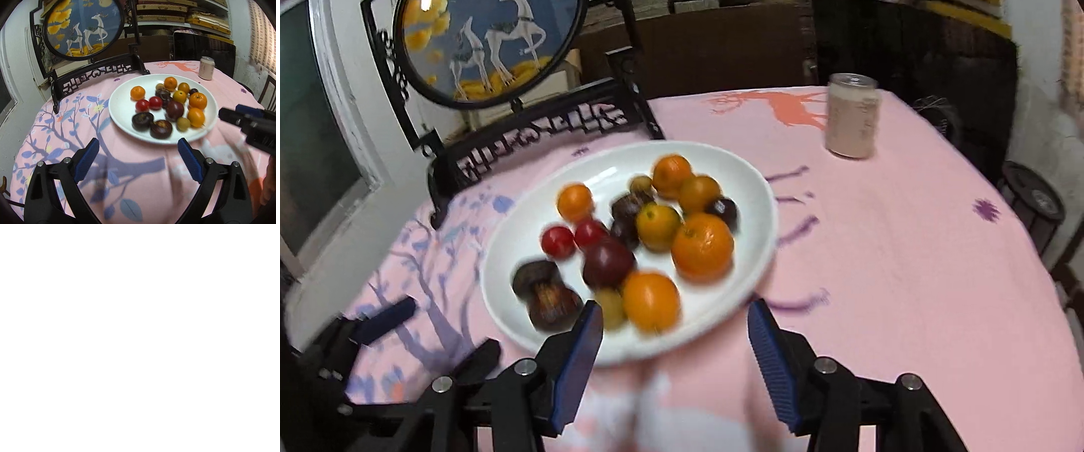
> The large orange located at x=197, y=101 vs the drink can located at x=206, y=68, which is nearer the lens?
The large orange
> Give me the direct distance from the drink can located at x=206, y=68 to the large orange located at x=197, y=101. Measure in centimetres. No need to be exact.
About 23 cm
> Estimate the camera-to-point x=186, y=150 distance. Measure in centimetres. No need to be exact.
About 9 cm
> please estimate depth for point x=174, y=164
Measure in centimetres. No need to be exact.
About 15 cm
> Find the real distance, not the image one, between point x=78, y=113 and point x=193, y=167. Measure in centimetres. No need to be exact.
About 30 cm
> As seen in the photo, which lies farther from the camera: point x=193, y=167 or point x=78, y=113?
Point x=78, y=113
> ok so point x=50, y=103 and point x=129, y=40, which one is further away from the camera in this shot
Point x=129, y=40
